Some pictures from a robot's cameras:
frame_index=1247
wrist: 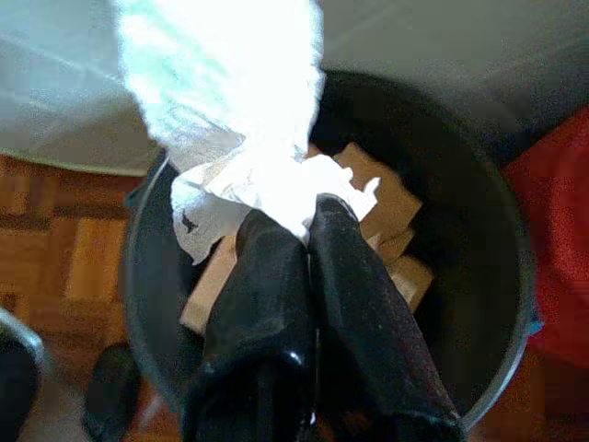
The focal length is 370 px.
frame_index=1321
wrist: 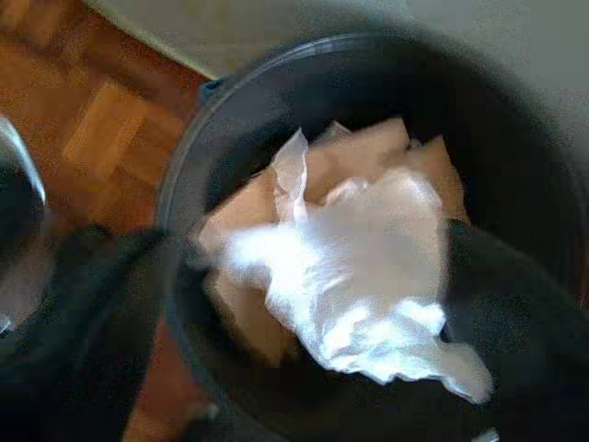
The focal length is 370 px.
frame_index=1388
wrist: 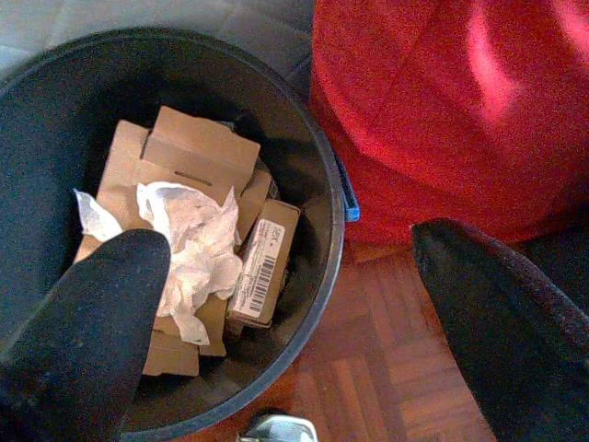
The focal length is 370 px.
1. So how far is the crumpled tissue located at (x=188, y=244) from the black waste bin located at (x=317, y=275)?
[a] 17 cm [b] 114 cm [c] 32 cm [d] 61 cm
a
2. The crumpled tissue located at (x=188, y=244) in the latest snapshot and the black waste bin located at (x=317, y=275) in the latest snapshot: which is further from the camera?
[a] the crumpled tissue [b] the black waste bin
a
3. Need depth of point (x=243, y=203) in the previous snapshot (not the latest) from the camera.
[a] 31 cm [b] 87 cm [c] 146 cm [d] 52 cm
a
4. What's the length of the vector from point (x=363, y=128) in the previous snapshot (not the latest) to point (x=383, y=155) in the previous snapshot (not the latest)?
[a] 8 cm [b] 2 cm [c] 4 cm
c
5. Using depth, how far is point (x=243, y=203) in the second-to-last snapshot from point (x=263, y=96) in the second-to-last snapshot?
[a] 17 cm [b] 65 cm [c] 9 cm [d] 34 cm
c
